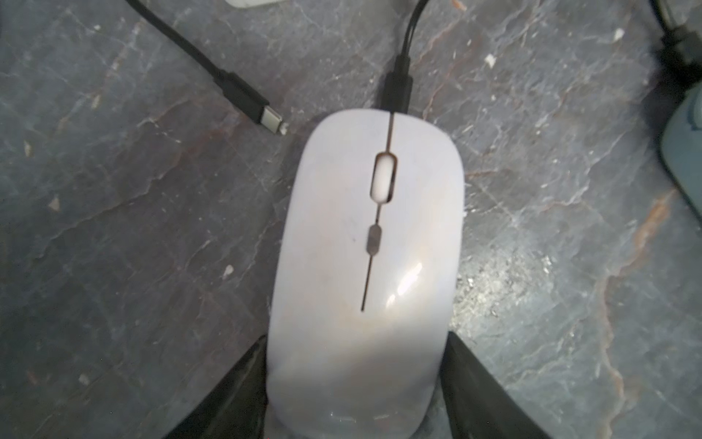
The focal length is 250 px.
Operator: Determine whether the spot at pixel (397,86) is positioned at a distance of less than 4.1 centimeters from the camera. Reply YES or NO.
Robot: NO
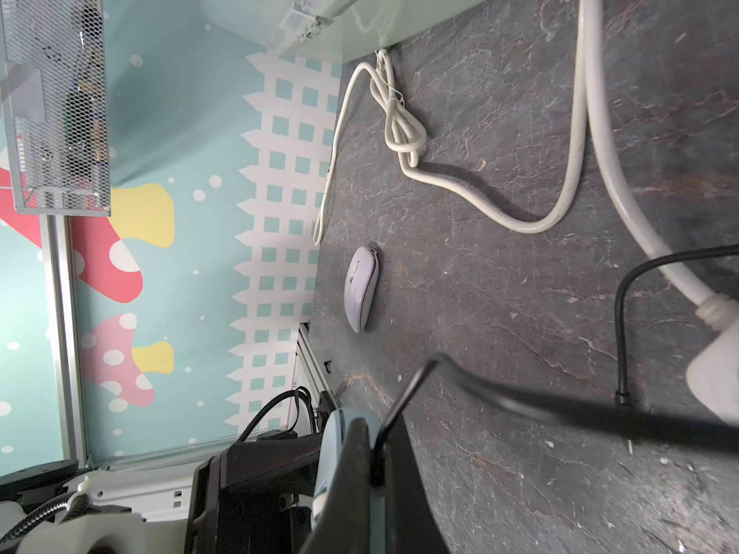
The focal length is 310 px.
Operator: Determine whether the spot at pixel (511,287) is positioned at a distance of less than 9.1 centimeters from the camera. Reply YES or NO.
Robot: NO
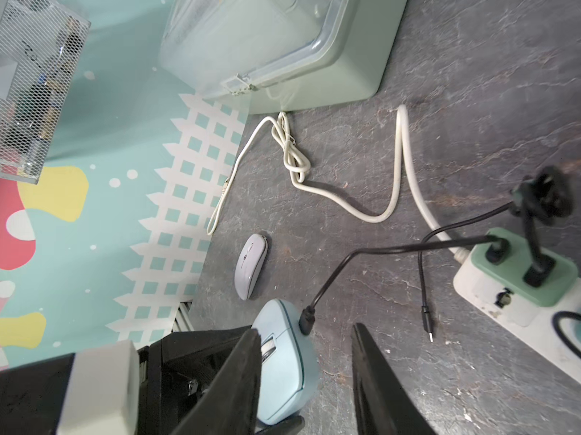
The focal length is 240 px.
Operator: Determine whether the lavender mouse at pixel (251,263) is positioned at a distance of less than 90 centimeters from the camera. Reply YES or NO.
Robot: YES
